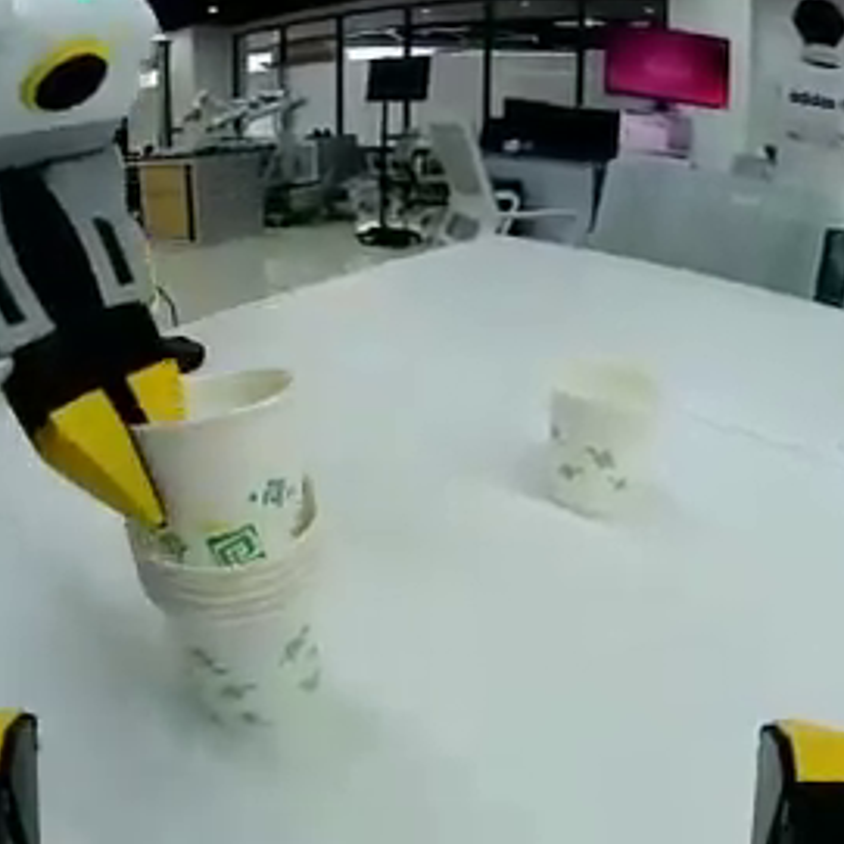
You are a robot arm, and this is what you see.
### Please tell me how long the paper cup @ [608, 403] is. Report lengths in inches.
4.0 inches

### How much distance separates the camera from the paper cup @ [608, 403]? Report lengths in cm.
37.7 centimeters

